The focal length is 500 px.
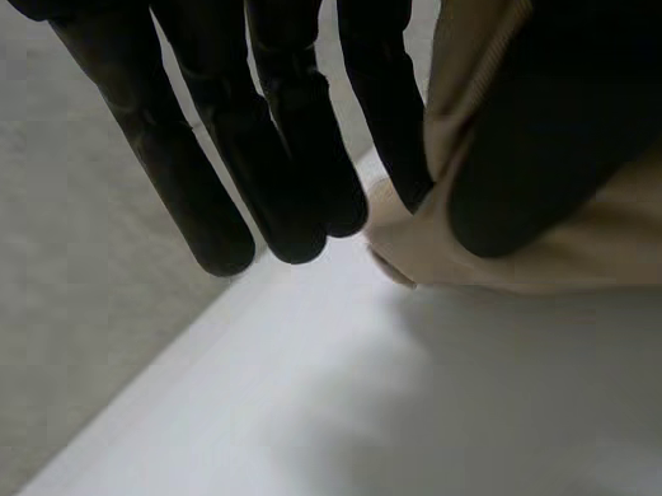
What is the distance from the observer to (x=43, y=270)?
523 millimetres

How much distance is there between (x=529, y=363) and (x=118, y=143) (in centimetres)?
53.1

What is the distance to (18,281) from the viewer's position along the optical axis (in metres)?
0.511

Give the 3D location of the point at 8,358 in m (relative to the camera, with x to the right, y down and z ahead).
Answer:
(-0.319, 0.109, 0.501)

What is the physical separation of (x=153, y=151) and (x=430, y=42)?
75.6cm

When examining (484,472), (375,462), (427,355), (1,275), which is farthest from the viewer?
(1,275)

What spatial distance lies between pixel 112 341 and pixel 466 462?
49.2 cm

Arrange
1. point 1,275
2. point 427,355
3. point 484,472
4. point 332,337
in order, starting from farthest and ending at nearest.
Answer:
point 1,275
point 332,337
point 427,355
point 484,472

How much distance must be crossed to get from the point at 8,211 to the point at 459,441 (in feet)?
1.715

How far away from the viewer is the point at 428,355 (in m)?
0.198

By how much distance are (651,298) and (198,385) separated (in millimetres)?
307

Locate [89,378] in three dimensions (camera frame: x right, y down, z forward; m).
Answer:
(-0.255, 0.139, 0.532)

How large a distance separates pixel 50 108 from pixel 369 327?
1.522ft

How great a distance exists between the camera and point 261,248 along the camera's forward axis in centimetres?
63.0

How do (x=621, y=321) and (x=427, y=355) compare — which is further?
(x=427, y=355)

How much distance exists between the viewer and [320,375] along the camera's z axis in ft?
0.809

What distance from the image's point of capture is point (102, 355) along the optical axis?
540 mm

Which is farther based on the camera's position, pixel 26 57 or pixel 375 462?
pixel 26 57

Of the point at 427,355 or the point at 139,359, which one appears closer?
the point at 427,355

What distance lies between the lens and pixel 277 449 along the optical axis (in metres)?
0.216

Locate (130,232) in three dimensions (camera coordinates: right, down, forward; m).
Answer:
(-0.223, -0.017, 0.565)

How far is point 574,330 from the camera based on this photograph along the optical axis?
0.516 ft

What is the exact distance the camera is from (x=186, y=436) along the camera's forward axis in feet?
0.993
